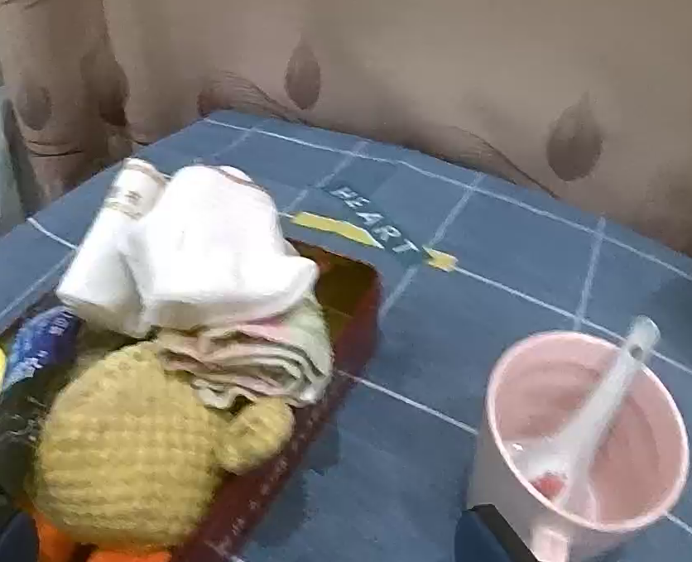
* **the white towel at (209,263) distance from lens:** 19.8 centimetres
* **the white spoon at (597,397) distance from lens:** 21.2 centimetres
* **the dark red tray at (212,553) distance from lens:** 18.2 centimetres
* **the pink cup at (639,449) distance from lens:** 19.7 centimetres
